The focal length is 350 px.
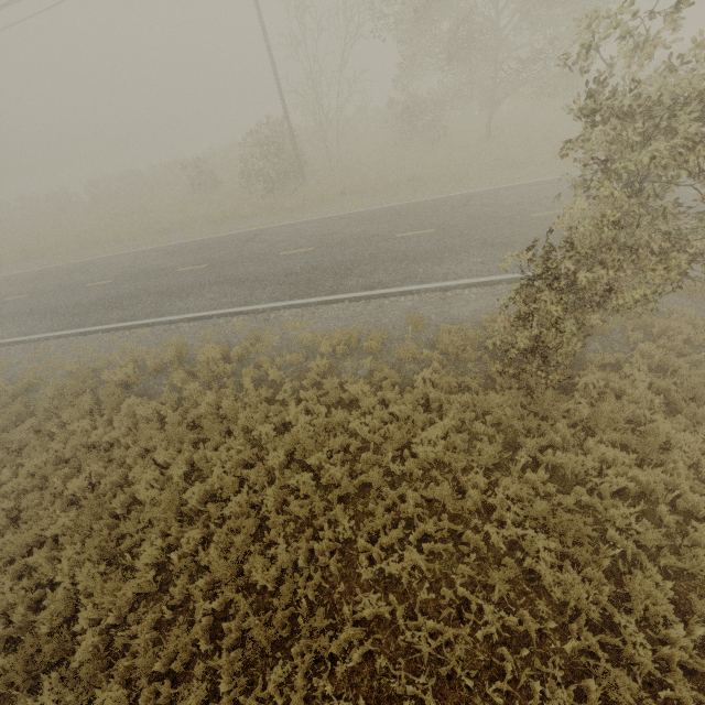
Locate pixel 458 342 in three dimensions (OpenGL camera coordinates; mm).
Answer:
(2728, 269, -9047)

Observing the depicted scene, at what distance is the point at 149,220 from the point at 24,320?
1052cm

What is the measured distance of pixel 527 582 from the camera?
5562 mm

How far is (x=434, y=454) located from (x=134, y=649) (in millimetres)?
6033

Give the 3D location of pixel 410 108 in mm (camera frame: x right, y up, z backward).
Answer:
(3371, 14222, -20547)

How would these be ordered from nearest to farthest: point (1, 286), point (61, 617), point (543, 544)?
point (543, 544) → point (61, 617) → point (1, 286)

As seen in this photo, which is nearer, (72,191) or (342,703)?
(342,703)

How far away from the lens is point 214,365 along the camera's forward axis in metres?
10.6

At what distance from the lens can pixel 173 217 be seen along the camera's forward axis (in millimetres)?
22375

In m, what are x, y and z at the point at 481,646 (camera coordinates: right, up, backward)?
(1.88, -4.27, -5.13)

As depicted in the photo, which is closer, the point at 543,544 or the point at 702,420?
the point at 543,544

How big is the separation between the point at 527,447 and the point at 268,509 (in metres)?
5.29

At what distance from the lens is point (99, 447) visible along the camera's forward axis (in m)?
9.50

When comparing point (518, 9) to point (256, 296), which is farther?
point (518, 9)

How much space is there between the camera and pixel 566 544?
581cm

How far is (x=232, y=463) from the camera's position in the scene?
314 inches

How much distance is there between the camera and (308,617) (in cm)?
581

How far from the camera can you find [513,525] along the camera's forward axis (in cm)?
589

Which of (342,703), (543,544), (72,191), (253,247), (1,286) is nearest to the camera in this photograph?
(342,703)

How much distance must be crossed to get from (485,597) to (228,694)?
414cm

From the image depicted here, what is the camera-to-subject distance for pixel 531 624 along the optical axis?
493cm

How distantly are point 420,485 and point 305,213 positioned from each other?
1599 centimetres
